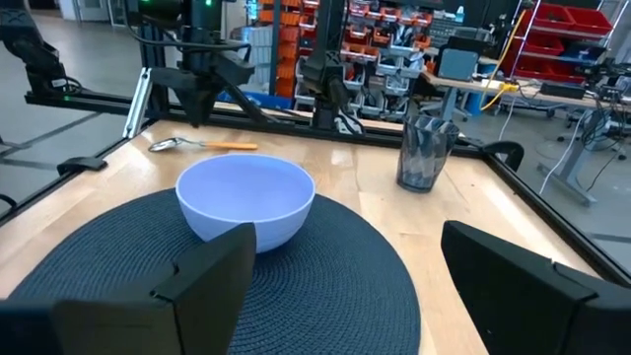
left or right of the jaws: the bowl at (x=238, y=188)
left
How much farther forward along the gripper's pointing direction is the bowl than the fingertips in centimeters?
28.5
